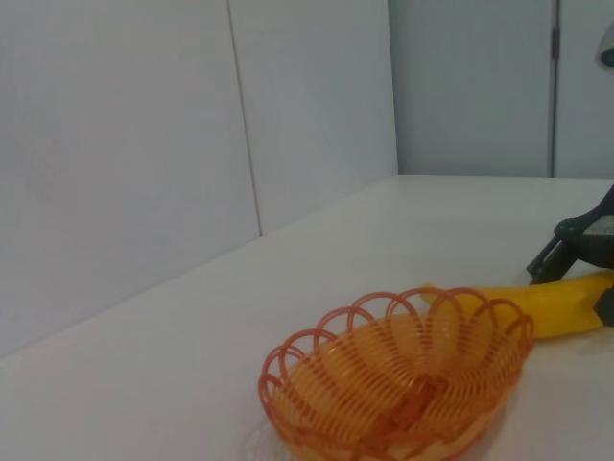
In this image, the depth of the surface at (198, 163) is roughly 62.9 centimeters.
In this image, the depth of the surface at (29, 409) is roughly 40.0 centimeters.
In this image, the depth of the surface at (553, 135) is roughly 87.8 centimeters.
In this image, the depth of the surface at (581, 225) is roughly 45.8 centimeters.
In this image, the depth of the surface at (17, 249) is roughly 47.9 centimeters.
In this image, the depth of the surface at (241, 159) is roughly 68.3 centimeters.
